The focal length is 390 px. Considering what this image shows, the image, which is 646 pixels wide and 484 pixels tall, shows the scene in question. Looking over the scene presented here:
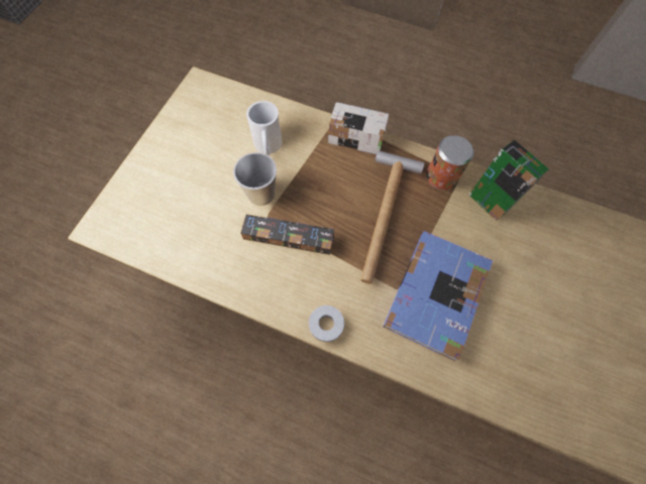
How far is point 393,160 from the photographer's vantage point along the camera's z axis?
90.8 centimetres

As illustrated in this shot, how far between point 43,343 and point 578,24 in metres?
2.880

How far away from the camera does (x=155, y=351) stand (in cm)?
141.6

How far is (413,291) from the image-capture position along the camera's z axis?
78.9 cm

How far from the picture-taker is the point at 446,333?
2.489 feet

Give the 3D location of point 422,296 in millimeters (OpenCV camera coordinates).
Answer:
(199, 110, 786)

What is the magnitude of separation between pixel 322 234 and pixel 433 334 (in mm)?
296

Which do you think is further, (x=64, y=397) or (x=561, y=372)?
(x=64, y=397)

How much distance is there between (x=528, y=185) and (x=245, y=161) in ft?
1.845

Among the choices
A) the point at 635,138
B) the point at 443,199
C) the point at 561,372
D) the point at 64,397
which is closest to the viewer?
the point at 561,372

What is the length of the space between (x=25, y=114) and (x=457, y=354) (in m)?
2.108

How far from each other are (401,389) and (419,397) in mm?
67

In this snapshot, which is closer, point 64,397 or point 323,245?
point 323,245

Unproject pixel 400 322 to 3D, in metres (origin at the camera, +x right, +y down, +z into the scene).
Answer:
(0.151, 0.157, 0.766)

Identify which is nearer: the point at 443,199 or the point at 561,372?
the point at 561,372

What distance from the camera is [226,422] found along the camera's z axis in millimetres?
1329

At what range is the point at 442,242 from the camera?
83.1 centimetres

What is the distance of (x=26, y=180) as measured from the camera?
1.680 metres

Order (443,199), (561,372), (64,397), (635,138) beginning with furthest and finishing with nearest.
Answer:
(635,138)
(64,397)
(443,199)
(561,372)

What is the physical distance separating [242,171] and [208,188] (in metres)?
0.111

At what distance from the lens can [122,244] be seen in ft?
2.785

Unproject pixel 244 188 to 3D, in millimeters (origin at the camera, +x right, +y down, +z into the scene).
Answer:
(-159, -109, 796)

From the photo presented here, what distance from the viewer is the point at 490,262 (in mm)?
815
